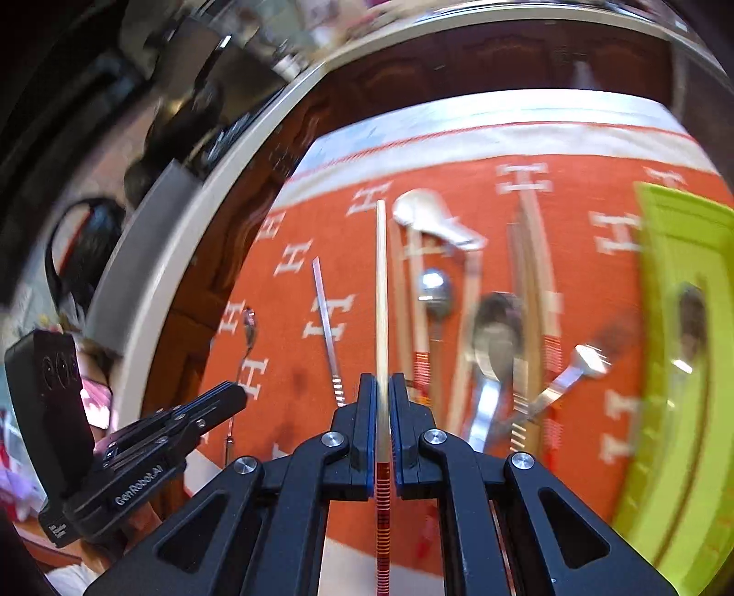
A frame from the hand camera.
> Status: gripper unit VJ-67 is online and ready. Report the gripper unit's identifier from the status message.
VJ-67
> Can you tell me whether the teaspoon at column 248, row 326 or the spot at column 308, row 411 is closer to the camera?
the spot at column 308, row 411
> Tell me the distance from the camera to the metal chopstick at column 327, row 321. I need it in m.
0.264 metres
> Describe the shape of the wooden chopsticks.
They are long, thin and straight.
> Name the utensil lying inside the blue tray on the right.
The tray is green; it holds a spoon.
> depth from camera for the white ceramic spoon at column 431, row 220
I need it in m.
0.241 metres
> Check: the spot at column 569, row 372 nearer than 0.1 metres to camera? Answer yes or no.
no
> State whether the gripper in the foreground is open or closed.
The gripper is closed on a chopstick.
